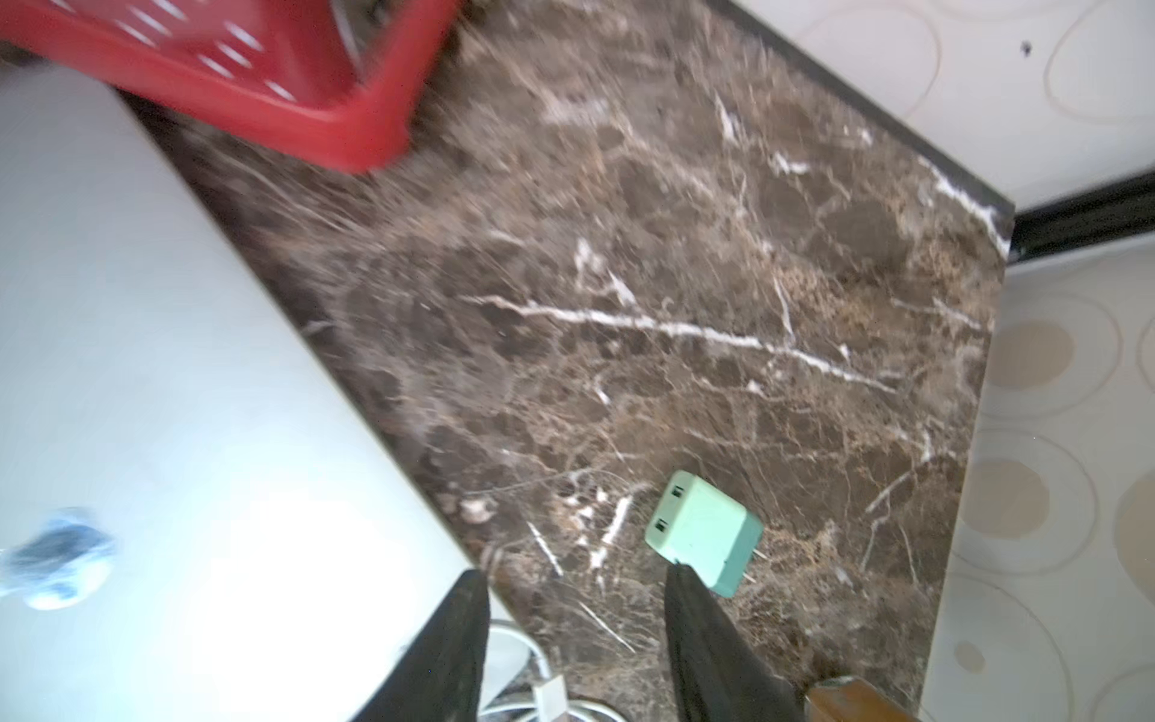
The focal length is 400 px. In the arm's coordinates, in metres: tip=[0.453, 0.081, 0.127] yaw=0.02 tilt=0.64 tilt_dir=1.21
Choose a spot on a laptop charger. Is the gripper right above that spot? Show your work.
Laptop charger: pixel (703, 541)
Spot straight below the gripper: (517, 493)
Offset right in the picture ≈ 0.089 m
Offset up in the picture ≈ -0.021 m
Picture right, in the arm's axes = (cos(yaw), sin(yaw)) = (cos(0.02), sin(0.02)) = (1.000, 0.020)
Picture up, in the arm's axes = (-sin(yaw), cos(yaw)) = (-0.020, 1.000)
Move = offset right · picture right + offset up · picture up = 0.089 · (1.000, 0.020) + (-0.021) · (-0.020, 1.000) = (0.089, -0.019) m
Goal = tip + move = (0.453, 0.081) + (0.089, -0.019) = (0.542, 0.062) m
Distance to move = √(0.089² + (-0.019)²) = 0.091 m
Lined up (within 0.02 m)? 0.091 ≥ 0.02, so no
